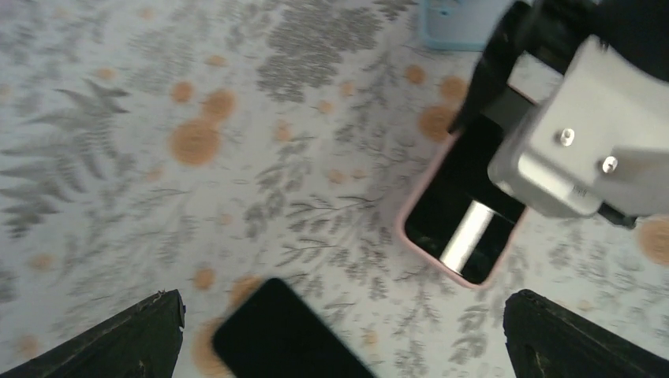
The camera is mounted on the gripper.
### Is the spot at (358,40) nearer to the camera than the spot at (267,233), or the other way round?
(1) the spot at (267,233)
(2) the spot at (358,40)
1

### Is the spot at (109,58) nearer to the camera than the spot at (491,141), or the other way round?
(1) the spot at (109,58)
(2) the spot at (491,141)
2

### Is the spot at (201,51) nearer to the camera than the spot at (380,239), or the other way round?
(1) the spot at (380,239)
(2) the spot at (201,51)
1

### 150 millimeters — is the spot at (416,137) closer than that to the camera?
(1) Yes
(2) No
2

